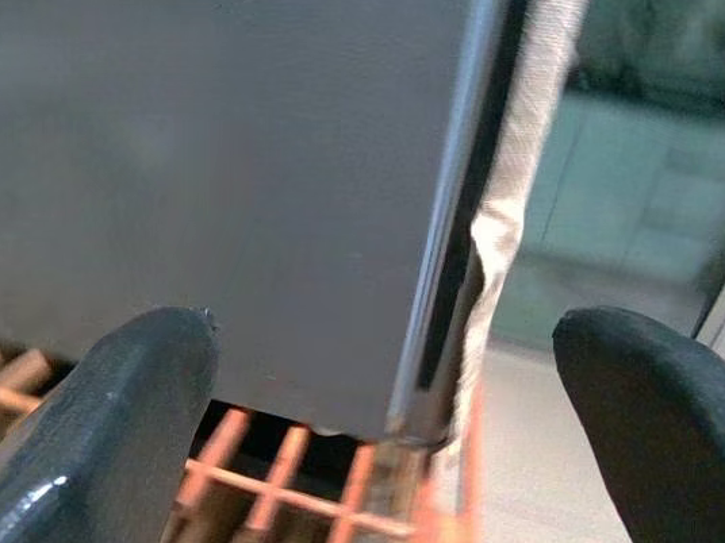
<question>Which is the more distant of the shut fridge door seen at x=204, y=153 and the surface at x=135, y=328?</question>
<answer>shut fridge door seen at x=204, y=153</answer>
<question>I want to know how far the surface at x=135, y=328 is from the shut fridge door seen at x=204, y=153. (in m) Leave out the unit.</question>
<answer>0.219</answer>
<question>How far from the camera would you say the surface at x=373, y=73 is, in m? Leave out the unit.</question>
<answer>0.250</answer>
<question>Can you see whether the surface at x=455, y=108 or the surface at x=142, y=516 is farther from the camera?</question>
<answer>surface at x=455, y=108</answer>
